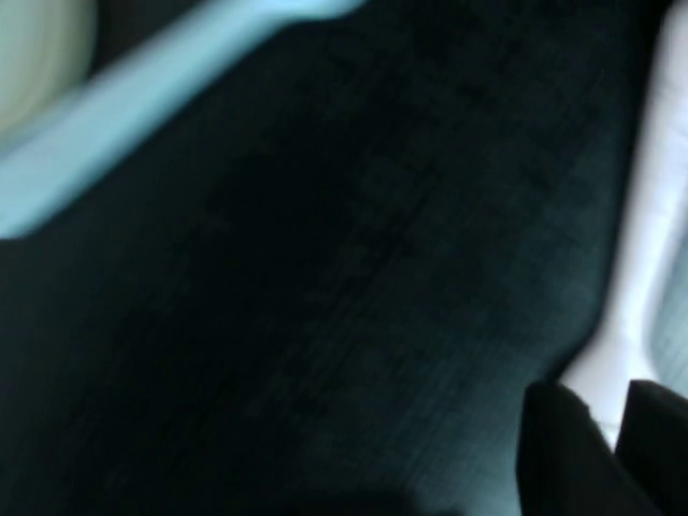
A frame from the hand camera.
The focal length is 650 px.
How far is point (570,475) from where the picture was taken? Give it in inches. Tell me briefly.
Measured from the camera, point (570,475) is 3.2 inches away.
How far is point (567,456) from where the picture was taken? Give it in inches. Tell me briefly.
Measured from the camera, point (567,456) is 3.4 inches away.
How far is point (676,440) from where the picture was taken? Give it in inches. Tell me briefly.
Measured from the camera, point (676,440) is 3.8 inches away.
How far is point (554,453) from where the picture was taken? Give it in inches. Tell me briefly.
Measured from the camera, point (554,453) is 3.4 inches away.
How far is point (649,415) from where the picture was taken? Give it in inches. Tell me briefly.
Measured from the camera, point (649,415) is 4.1 inches away.
need distance point (676,440) to point (567,456)
Give it in inches. Tell me briefly.
The actual distance between point (676,440) and point (567,456) is close to 0.9 inches.
need distance point (570,475) to point (649,415)
Give it in inches. Tell me briefly.
The 3D distance between point (570,475) and point (649,415) comes to 1.3 inches.
